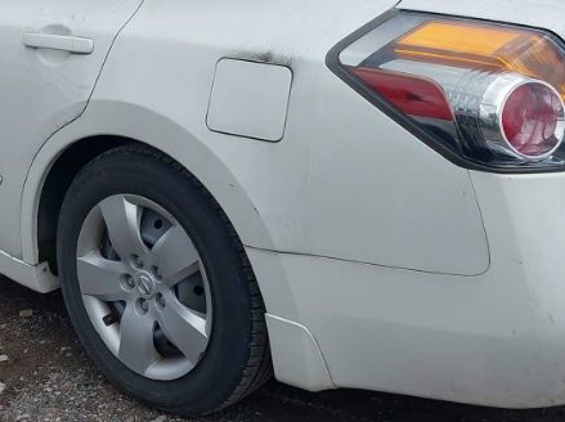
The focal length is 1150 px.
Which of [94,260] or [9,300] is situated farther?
[9,300]

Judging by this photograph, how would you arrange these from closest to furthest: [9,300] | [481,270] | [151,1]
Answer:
1. [481,270]
2. [151,1]
3. [9,300]

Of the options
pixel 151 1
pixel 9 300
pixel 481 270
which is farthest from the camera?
pixel 9 300

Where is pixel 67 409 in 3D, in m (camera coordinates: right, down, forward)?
(-0.58, 0.53, 3.10)

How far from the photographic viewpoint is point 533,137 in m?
2.29

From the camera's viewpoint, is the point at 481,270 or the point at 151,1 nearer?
the point at 481,270

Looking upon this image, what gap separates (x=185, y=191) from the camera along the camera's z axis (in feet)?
8.75

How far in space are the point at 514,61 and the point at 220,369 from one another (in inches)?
40.8

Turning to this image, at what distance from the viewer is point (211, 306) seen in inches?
108

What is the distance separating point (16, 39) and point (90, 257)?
0.61 m

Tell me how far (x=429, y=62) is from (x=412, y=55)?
4 centimetres

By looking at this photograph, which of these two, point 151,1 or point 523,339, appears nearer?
point 523,339

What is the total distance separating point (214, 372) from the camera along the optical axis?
2.81 meters

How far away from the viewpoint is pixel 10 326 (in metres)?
3.57

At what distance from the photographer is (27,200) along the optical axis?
10.1 ft

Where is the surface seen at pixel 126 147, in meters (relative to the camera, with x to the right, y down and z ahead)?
(-0.39, -0.16, 2.83)

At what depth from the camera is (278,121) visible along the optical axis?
246 cm

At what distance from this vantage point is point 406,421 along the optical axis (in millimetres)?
3041

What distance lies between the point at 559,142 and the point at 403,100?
1.04ft

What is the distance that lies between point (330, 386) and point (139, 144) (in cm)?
73

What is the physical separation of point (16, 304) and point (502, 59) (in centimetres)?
203

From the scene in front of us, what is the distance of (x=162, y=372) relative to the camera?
2.96 meters

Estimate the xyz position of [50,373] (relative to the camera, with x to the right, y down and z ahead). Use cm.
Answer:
(-66, 46, 328)
